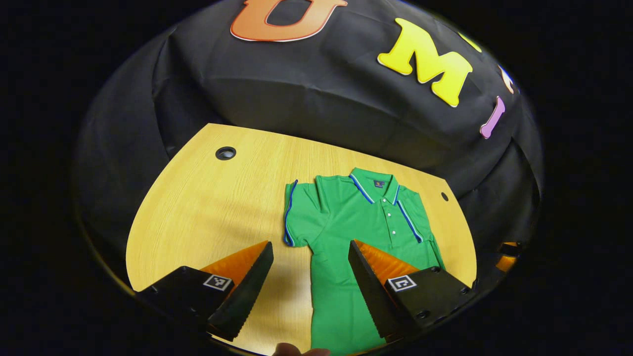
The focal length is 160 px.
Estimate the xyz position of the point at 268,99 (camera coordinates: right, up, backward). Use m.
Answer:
(-0.132, 0.259, -0.376)

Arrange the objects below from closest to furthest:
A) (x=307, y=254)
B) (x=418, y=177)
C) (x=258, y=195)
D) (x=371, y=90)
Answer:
(x=307, y=254) < (x=258, y=195) < (x=371, y=90) < (x=418, y=177)

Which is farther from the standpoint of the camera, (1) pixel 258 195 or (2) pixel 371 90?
(2) pixel 371 90

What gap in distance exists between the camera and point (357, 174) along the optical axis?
41.8 cm

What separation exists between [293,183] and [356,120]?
11.48 inches

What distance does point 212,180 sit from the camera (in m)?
0.281

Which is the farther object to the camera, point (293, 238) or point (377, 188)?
point (377, 188)

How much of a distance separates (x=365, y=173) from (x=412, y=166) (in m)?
0.309

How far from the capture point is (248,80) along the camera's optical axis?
320 mm

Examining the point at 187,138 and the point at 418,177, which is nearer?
the point at 187,138

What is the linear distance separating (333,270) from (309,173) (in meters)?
0.254

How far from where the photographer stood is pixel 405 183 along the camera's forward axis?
485mm

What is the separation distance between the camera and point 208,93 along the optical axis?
32.2 centimetres

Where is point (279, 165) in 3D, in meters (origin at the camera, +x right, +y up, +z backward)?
(-0.087, 0.041, -0.375)

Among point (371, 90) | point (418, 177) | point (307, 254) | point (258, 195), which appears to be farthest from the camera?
point (418, 177)

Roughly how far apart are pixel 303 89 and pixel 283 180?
280mm

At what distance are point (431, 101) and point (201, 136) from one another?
2.368 ft

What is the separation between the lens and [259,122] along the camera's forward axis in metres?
0.438

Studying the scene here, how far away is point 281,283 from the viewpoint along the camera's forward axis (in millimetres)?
188

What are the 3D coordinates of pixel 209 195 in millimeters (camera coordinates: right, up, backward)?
(-204, -33, -256)

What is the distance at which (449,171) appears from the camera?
60.6 cm

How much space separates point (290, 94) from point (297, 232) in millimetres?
386

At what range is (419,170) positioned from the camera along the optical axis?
599mm
